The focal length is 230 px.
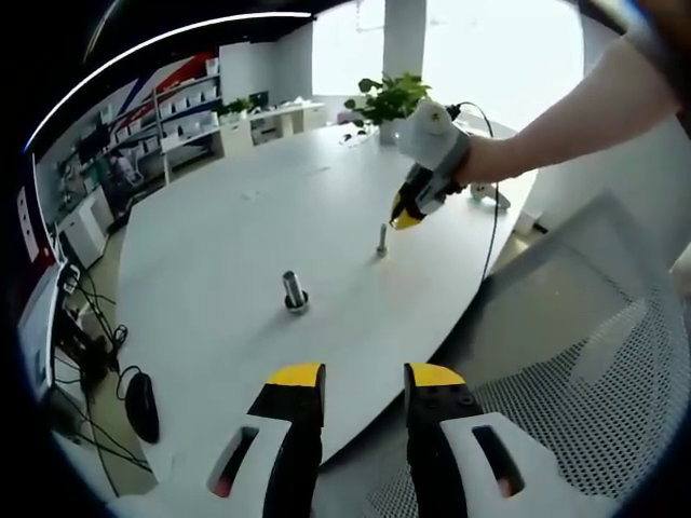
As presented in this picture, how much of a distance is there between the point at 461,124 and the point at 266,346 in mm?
1725

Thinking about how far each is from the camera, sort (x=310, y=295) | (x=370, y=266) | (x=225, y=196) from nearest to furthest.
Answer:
(x=310, y=295) < (x=370, y=266) < (x=225, y=196)

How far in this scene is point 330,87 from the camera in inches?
125.14

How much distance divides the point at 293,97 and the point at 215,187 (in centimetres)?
465.1

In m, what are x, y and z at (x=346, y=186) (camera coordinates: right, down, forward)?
(-0.044, -0.215, 0.606)

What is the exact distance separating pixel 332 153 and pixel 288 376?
891 millimetres

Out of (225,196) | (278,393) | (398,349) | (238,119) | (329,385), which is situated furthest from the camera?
(238,119)

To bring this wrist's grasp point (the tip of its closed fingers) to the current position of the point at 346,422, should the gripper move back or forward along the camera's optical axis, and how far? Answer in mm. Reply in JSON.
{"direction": "forward", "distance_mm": 86}

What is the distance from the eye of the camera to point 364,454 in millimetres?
187

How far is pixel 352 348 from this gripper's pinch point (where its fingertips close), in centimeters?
16.5

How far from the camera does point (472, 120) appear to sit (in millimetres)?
2042

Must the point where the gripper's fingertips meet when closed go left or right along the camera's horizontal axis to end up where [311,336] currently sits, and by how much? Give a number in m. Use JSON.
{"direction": "left", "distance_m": 0.065}

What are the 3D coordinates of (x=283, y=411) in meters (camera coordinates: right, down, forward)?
(-0.027, 0.052, 0.065)

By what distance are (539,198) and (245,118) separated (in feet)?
12.786

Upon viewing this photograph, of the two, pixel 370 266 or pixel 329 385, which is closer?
pixel 329 385

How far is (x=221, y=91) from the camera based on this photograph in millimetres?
3275

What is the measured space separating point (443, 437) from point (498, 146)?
0.956 feet

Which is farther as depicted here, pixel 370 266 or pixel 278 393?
pixel 370 266

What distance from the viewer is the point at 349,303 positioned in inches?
12.93

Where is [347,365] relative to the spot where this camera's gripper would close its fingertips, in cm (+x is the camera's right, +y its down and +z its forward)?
(-1.6, 7.4, 13.8)

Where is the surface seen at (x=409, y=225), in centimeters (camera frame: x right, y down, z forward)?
(7.2, -5.9, 33.8)

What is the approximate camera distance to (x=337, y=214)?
500 millimetres

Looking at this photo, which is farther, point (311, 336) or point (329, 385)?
point (311, 336)

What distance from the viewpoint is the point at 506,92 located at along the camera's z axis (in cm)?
157.7

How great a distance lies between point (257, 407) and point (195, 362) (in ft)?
0.918

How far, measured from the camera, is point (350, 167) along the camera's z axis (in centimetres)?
71.3

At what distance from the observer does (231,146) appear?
2390mm
